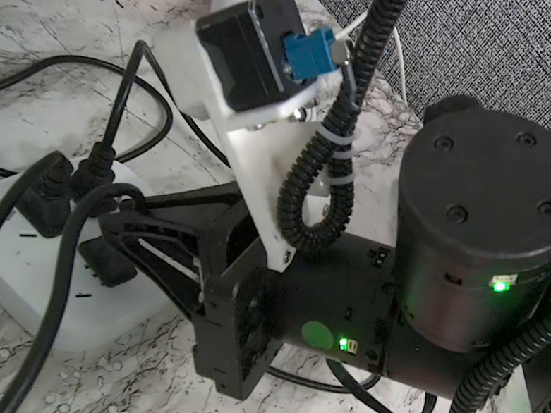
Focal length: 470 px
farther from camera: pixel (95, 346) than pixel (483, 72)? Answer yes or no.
No
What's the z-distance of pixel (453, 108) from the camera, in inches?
5.9
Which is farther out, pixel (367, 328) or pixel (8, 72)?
pixel (8, 72)
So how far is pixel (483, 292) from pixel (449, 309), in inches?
0.5
